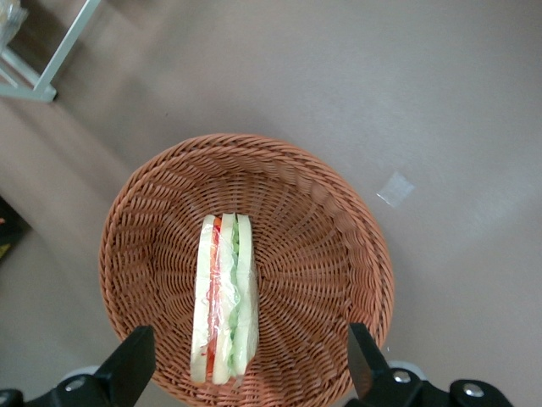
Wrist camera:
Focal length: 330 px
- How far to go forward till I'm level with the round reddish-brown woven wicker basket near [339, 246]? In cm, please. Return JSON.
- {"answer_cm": 17.4}
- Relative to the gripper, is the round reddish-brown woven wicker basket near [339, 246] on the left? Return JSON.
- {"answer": false}
